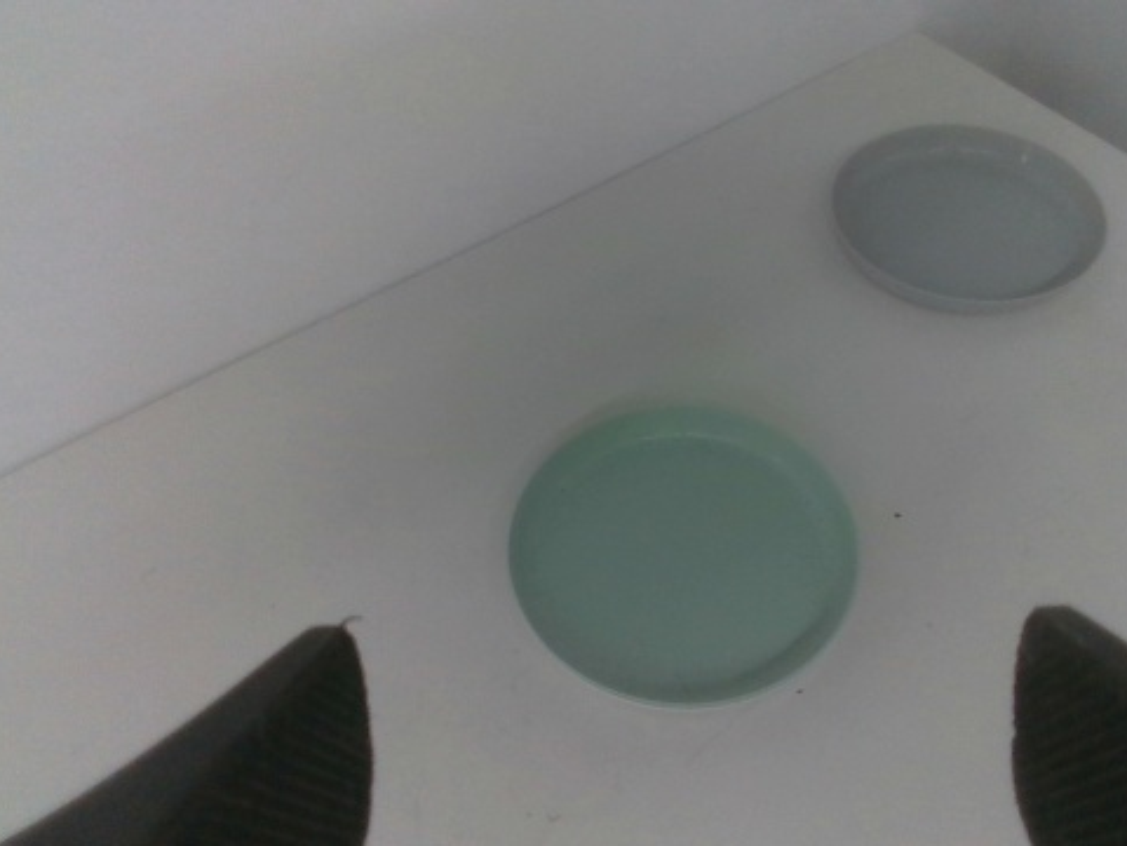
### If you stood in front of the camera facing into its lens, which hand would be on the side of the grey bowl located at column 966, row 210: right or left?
Left

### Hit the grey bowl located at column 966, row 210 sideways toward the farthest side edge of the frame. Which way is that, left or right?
Left

